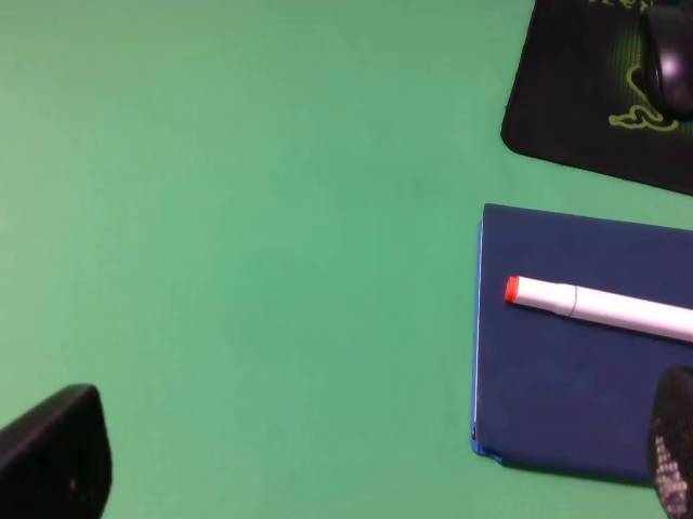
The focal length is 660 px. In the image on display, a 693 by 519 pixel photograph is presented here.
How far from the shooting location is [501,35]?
0.527 metres

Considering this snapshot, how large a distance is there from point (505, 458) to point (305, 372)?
0.383 ft

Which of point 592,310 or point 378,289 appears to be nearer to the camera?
point 592,310

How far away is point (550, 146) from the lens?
1.530 feet

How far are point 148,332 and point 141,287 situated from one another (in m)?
0.031

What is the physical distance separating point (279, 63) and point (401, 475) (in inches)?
12.45

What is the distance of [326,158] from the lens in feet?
1.497

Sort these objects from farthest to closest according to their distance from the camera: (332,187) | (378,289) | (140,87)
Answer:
(140,87) > (332,187) > (378,289)

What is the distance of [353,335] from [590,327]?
0.449 feet

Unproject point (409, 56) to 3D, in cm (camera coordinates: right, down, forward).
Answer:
(5.0, -15.4, 51.2)

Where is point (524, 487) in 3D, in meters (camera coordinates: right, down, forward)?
(0.093, 0.121, 0.346)

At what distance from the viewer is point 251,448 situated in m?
0.351

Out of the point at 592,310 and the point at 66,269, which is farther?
the point at 66,269

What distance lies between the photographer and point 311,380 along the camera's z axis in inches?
14.63

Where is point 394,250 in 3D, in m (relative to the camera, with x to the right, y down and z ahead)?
(0.031, -0.004, 0.418)

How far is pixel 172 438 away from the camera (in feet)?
1.156

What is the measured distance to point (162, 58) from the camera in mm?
504

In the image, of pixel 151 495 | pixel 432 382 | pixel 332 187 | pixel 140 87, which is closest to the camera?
pixel 151 495

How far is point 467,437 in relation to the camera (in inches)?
14.08

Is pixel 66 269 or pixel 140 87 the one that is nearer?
pixel 66 269

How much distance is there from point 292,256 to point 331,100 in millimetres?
138

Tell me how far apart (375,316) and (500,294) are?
0.076m

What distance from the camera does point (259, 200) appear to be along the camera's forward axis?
43.6 centimetres
